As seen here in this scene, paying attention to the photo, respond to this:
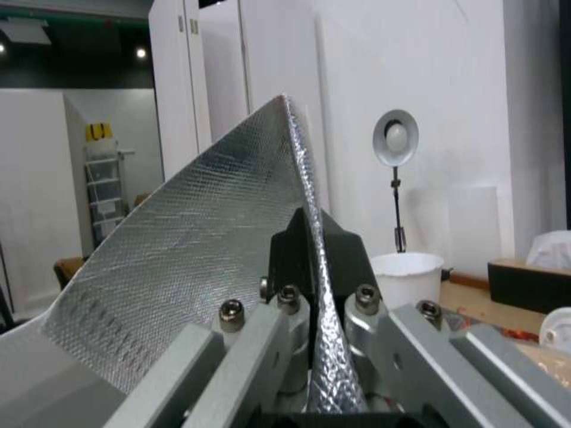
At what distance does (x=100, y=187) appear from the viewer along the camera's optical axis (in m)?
3.279

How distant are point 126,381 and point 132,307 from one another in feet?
0.106

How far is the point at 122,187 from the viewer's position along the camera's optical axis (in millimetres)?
3541

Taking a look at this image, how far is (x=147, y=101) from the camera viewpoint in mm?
4961

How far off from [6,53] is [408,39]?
17.927ft

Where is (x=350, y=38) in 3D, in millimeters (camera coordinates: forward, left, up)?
(1348, -295, 626)

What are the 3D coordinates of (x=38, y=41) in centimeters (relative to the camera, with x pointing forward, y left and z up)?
(410.0, 357.1, 188.9)

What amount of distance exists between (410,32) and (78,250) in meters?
3.150

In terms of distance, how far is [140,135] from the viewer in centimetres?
484.7

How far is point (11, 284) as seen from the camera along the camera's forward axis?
100.36 inches

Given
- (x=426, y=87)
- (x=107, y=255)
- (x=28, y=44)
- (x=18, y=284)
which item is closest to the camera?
(x=107, y=255)

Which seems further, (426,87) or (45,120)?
(45,120)

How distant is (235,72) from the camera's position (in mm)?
1319

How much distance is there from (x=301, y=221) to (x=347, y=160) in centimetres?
138.1

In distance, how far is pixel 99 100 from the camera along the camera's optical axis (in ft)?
15.111

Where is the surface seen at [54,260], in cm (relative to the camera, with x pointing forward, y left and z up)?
(271.0, 221.2, -31.4)

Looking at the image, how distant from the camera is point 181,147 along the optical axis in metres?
1.213

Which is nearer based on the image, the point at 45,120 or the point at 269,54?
the point at 269,54

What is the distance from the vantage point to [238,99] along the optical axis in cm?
132.2

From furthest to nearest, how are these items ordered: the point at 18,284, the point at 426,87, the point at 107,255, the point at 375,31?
the point at 18,284
the point at 375,31
the point at 426,87
the point at 107,255

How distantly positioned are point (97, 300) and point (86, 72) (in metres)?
5.621

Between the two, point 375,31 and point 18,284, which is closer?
point 375,31

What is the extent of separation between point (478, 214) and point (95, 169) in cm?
366.5
